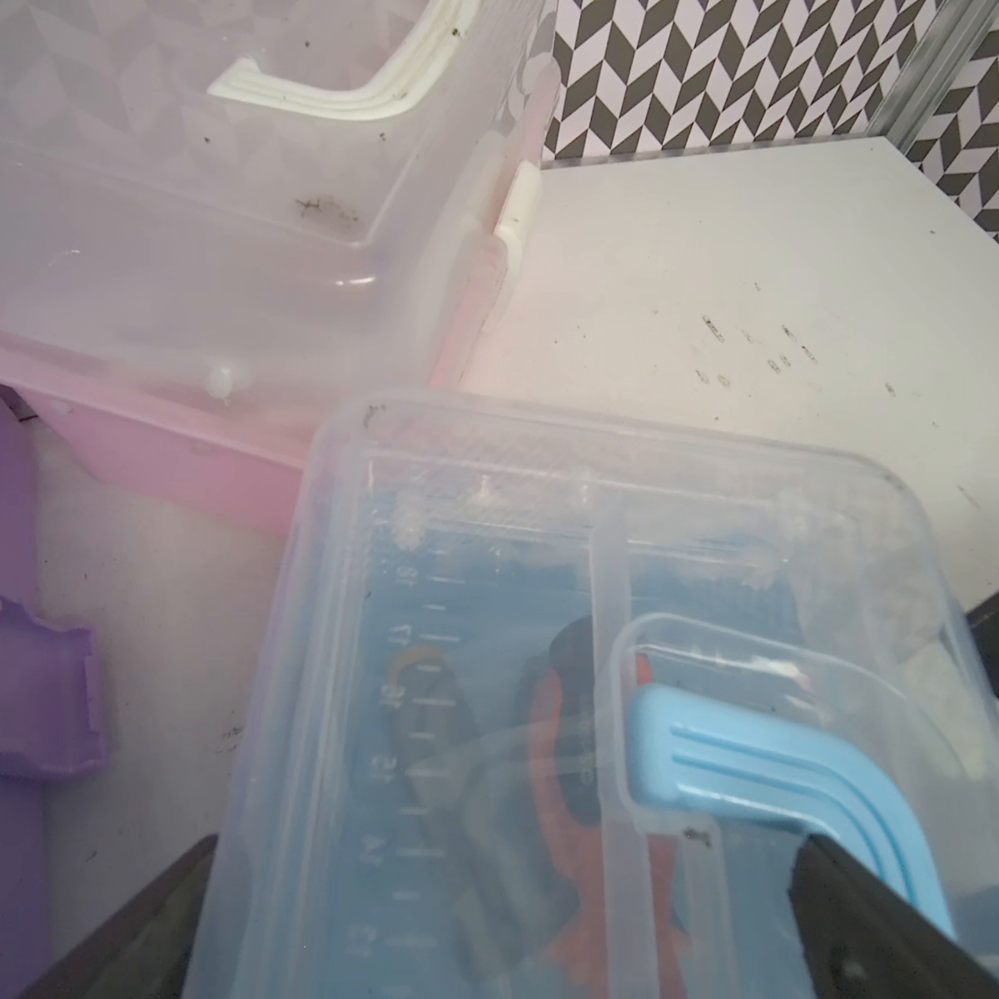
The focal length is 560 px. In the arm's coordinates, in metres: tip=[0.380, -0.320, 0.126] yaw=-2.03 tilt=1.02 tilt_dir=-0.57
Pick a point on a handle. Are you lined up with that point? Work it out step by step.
Handle: at (420, 60)
Where the gripper would land, going straight down: (420, 862)
Offset right in the image ≈ -0.022 m
Offset up in the image ≈ 0.194 m
Image right, in the arm's axes = (cos(yaw), sin(yaw)) = (cos(-2.03), sin(-2.03)) = (-0.443, -0.896)
Image up, in the arm's axes = (-sin(yaw), cos(yaw)) = (0.896, -0.443)
Move = offset right · image right + offset up · image up = -0.022 · (-0.443, -0.896) + 0.194 · (0.896, -0.443) = (0.184, -0.066) m
New position = tip + move = (0.380, -0.320) + (0.184, -0.066) = (0.564, -0.386) m
Length of the move = √(0.184² + (-0.066)²) = 0.195 m
Lined up (within 0.02 m)? 0.195 ≥ 0.02, so no
